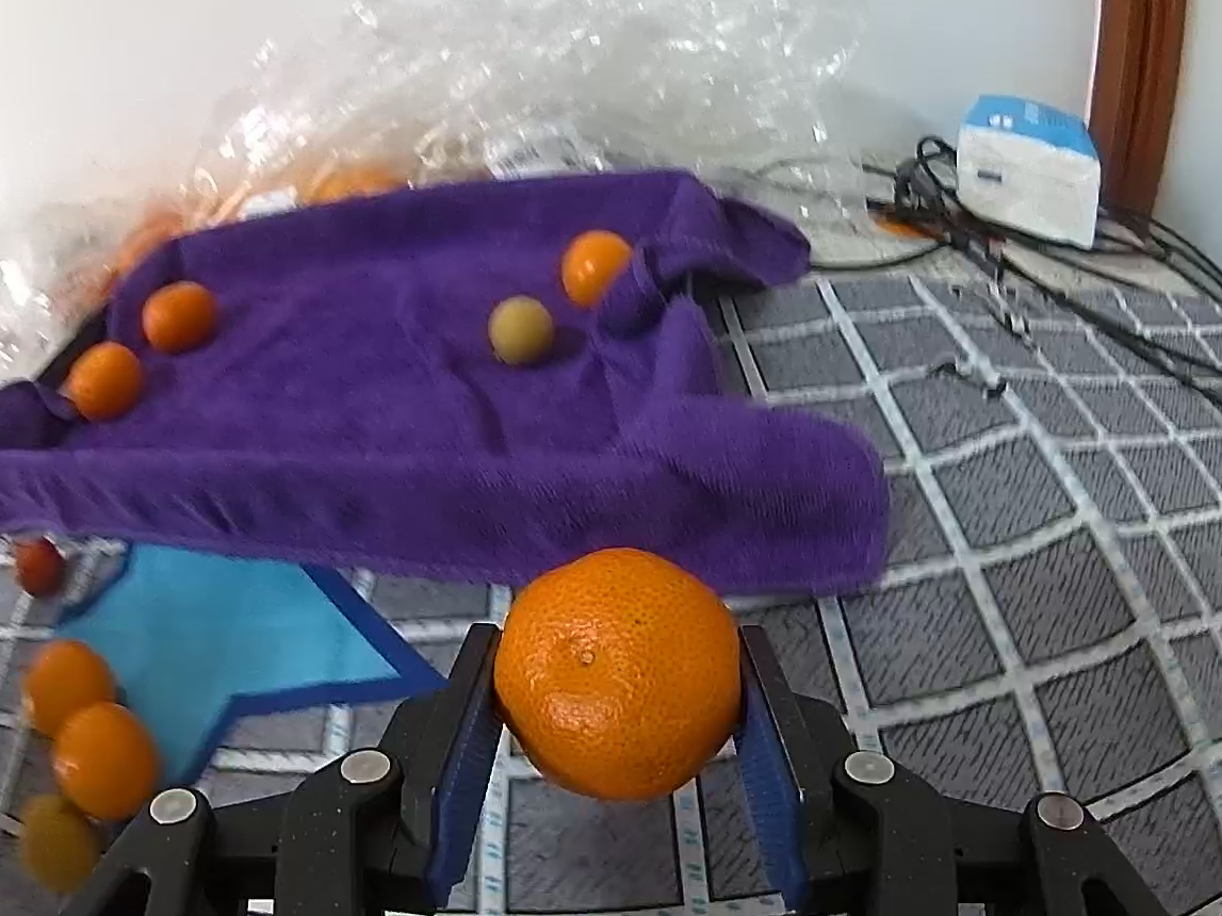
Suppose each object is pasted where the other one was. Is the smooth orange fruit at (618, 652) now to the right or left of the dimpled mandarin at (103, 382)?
left
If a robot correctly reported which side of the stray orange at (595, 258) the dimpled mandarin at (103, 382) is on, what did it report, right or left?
left
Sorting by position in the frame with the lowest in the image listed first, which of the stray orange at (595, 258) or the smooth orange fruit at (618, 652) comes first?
the smooth orange fruit
